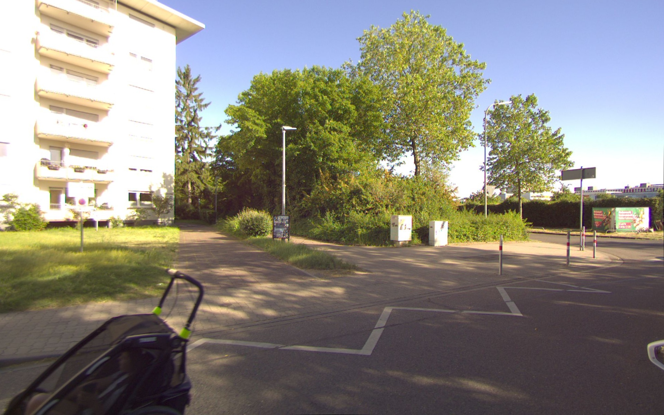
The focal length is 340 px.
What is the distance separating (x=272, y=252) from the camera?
11069 mm

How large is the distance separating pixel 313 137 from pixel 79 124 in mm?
17745

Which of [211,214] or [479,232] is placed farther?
[211,214]

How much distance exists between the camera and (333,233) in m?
17.0

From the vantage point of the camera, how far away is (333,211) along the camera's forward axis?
65.9 ft

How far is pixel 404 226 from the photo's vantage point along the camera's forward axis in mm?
14182

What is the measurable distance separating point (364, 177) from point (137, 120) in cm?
2104

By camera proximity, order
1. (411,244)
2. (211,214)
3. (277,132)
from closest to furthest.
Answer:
(411,244), (277,132), (211,214)

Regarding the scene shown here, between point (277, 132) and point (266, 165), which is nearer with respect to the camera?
point (277, 132)

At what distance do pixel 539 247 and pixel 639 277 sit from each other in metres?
5.73

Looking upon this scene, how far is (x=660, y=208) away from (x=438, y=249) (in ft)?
95.5

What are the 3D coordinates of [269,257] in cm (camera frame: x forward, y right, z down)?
(1038, -199, 138)

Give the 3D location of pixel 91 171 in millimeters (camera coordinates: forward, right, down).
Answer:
(24321, -17329, -2639)

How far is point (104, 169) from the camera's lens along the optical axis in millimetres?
24626

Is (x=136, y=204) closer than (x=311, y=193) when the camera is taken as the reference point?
No

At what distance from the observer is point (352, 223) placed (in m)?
16.6

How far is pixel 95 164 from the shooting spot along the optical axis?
2617 centimetres

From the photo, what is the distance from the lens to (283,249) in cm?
1060

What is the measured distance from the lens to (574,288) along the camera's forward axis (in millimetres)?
6662

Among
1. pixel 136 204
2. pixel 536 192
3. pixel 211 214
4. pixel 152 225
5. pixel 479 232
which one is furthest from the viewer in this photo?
pixel 536 192

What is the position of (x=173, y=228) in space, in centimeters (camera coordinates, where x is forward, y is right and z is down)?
(2507, -1188, 127)

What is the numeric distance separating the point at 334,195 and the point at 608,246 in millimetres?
13020

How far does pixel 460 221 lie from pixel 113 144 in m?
26.2
